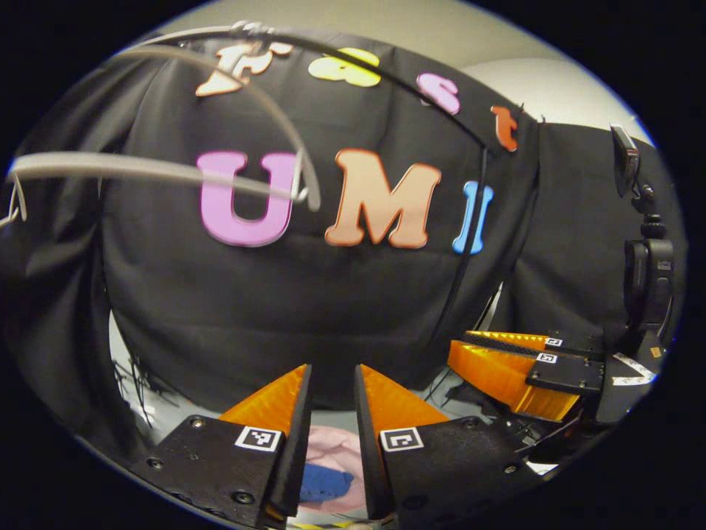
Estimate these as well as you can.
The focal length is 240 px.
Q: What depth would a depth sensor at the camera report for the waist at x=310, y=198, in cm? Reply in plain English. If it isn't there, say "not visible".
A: not visible
